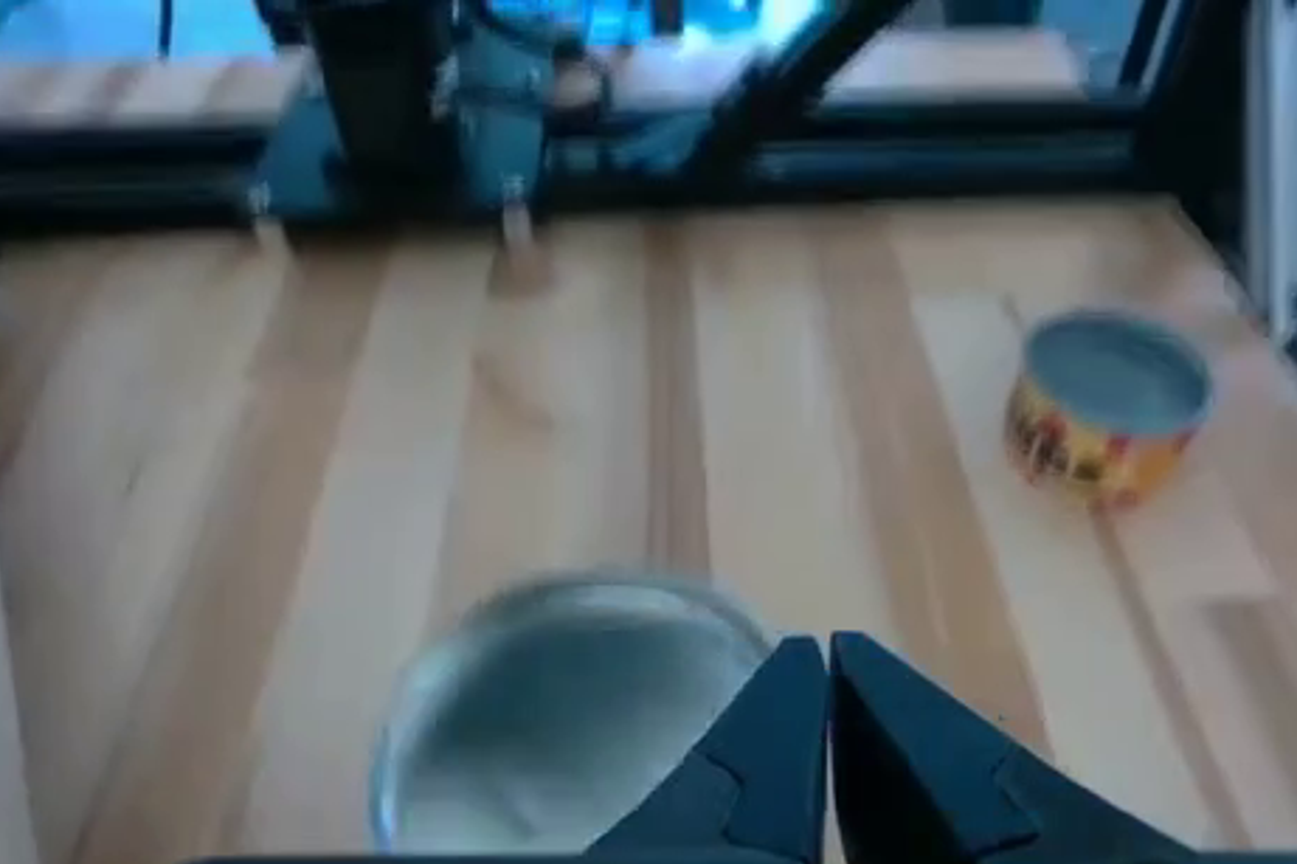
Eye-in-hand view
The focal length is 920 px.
I'm curious how wide the can at (1107,409) is. Use cm.
=> 5.6
